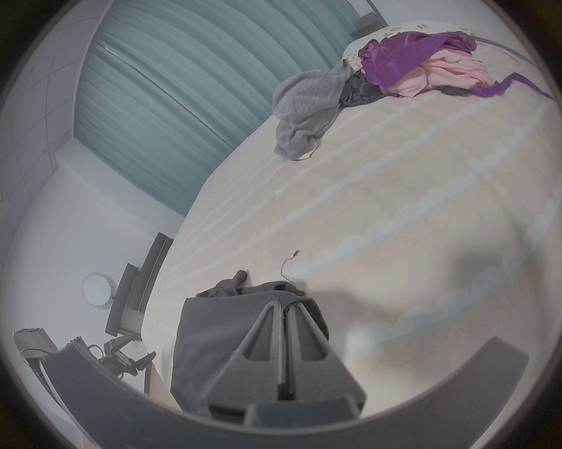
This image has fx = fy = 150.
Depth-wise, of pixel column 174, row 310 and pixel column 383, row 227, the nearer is pixel column 383, row 227.
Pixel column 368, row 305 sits 0.096 m from the camera.
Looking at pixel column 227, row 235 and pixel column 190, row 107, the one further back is pixel column 190, row 107.
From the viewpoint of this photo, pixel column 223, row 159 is 1.579 m away.
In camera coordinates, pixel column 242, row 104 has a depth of 1.124 m.
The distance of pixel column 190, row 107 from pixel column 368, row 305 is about 1.810 m.
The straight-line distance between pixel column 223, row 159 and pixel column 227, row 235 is 1.565 m.
